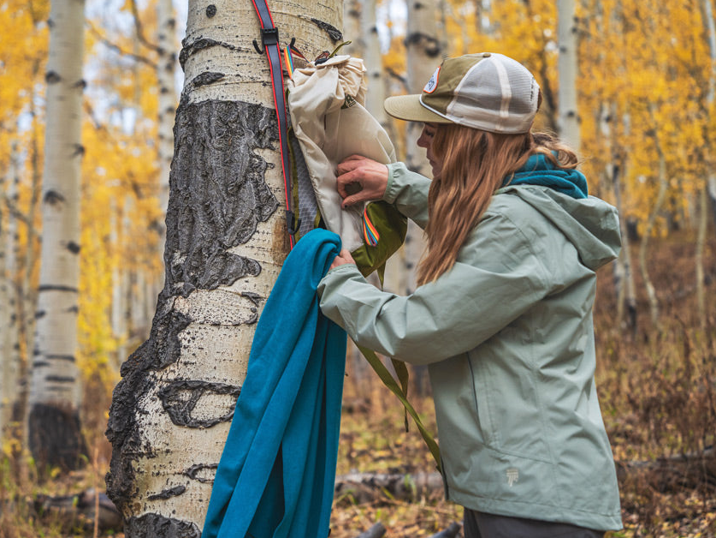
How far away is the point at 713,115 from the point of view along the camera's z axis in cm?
976

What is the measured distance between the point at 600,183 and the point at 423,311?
14.4 m

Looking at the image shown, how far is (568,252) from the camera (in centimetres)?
143

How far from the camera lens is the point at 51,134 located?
498 cm

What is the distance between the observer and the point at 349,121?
1.75m

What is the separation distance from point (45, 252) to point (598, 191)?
13.3 meters

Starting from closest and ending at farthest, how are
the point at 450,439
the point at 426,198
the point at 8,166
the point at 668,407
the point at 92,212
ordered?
the point at 450,439, the point at 426,198, the point at 668,407, the point at 8,166, the point at 92,212

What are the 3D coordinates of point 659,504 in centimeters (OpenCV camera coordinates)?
(156, 121, 304)

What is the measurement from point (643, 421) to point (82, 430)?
4.56m

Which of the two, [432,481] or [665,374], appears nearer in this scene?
[432,481]

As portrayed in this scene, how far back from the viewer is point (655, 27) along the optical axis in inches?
548

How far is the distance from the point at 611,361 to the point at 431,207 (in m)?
4.79

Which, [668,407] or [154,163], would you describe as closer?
[668,407]

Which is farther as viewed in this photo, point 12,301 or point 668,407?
point 12,301

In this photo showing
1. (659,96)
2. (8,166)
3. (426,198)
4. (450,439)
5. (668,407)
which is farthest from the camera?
(8,166)

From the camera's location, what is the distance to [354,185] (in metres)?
1.77

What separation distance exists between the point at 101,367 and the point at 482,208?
12.1m

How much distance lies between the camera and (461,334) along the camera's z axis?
1.35m

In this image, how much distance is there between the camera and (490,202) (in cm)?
144

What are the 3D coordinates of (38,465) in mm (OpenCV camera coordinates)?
(-2697, 1659, 4807)

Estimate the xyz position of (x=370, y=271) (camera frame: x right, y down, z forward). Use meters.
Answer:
(0.04, 0.01, 1.79)

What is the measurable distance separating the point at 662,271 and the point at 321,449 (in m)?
14.6

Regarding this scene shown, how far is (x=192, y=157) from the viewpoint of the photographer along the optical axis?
168cm
